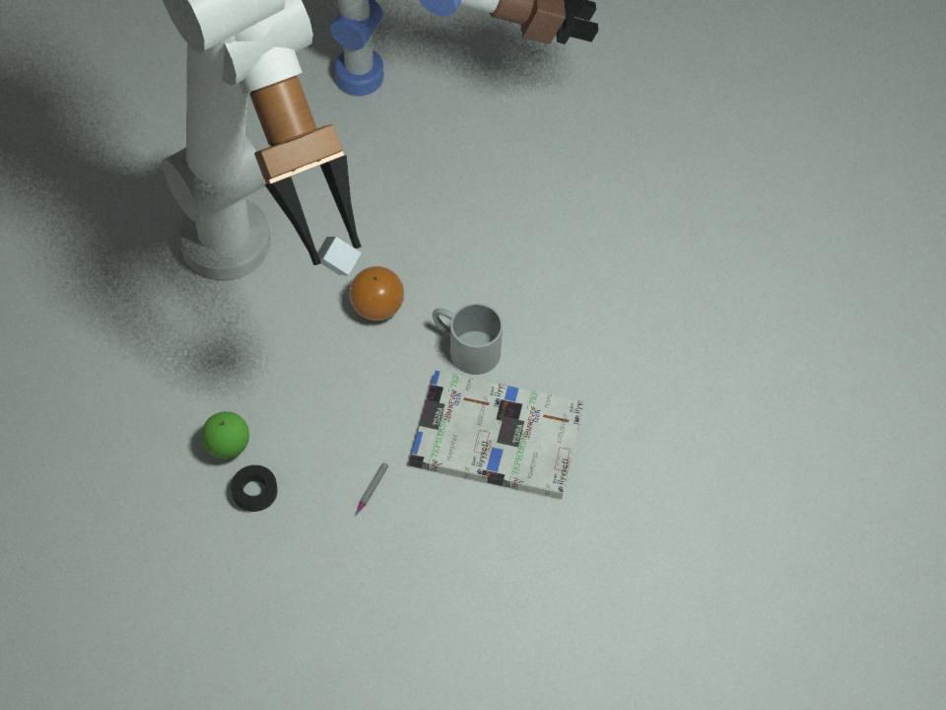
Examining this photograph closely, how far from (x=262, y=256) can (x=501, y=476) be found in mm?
498

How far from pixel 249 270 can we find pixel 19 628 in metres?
0.617

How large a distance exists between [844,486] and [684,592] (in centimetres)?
28.0

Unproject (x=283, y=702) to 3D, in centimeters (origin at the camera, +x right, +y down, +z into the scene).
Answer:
(-24.3, 44.5, 230.4)

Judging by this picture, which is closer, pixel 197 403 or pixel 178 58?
pixel 197 403

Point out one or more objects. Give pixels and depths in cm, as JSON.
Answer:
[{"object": "block", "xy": [338, 255], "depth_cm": 220.7}, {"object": "pen", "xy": [372, 486], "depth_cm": 245.4}]

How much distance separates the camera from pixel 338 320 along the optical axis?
2.600m

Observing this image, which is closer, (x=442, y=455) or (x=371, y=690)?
(x=371, y=690)

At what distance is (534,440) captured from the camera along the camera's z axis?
2487 millimetres

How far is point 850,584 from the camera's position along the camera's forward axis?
94.77 inches

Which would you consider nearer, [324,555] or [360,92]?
[324,555]

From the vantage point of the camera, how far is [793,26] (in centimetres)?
290.7

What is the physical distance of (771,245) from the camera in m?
2.686

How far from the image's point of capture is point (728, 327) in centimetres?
261.0

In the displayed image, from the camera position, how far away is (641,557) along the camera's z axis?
2420 mm

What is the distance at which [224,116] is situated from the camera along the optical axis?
2280 millimetres

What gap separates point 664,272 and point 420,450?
1.550ft

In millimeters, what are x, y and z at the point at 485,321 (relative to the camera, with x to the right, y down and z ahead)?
(18, -47, 2565)
